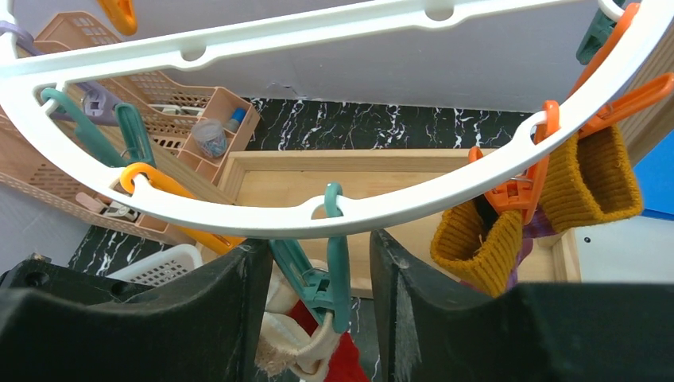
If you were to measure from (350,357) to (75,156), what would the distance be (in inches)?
7.81

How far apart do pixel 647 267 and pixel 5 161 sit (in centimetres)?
101.7

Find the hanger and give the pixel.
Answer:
(381, 208)

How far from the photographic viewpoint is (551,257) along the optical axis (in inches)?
18.92

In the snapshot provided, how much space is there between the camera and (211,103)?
0.705m

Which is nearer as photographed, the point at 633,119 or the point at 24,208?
the point at 633,119

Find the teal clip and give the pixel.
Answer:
[327, 274]

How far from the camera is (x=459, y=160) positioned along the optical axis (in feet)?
1.814

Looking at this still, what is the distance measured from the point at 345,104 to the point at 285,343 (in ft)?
2.083

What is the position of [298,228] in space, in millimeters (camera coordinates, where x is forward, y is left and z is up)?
(115, 13, -11)

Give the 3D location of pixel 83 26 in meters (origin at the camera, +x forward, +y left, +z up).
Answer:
(0.668, 0.499, 0.329)

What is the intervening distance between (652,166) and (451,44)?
33.7 centimetres

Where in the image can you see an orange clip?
[520,189]

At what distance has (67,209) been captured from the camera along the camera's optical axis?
2.229ft

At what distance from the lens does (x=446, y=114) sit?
65.0 centimetres

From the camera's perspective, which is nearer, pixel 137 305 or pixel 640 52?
pixel 137 305

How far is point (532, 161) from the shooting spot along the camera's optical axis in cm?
11.0

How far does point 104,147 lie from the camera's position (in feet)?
0.482

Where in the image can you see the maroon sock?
(477,242)

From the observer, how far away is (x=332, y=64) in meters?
0.660

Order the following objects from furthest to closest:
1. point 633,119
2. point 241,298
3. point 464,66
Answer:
point 464,66 → point 633,119 → point 241,298

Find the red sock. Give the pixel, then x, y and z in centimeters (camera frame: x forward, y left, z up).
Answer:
[296,344], at (14.7, 1.8, -6.4)
